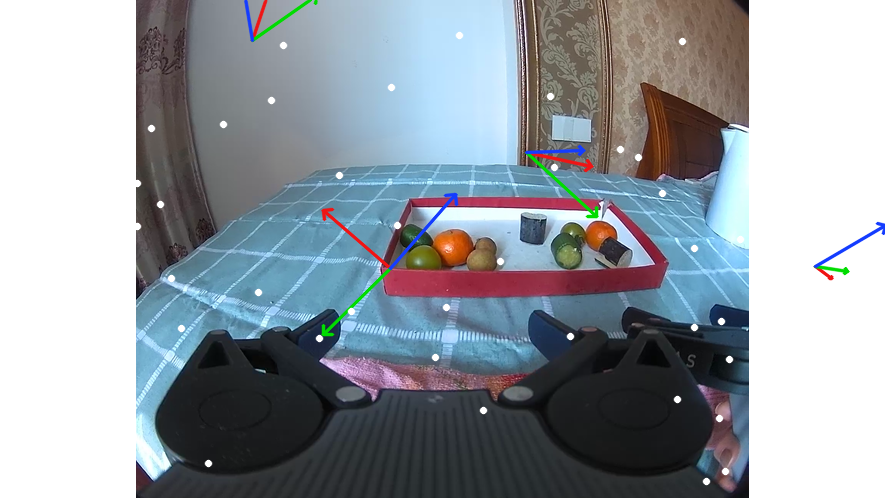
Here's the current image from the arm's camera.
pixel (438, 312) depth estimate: 0.257 meters
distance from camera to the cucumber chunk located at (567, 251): 0.295 meters
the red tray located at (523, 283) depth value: 0.255 meters
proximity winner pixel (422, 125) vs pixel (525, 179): pixel (525, 179)
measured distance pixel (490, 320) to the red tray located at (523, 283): 0.047 meters
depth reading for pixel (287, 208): 0.518 meters
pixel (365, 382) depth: 0.171 meters
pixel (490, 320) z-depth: 0.243 meters
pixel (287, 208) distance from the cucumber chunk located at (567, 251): 0.502 meters
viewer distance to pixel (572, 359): 0.072 meters
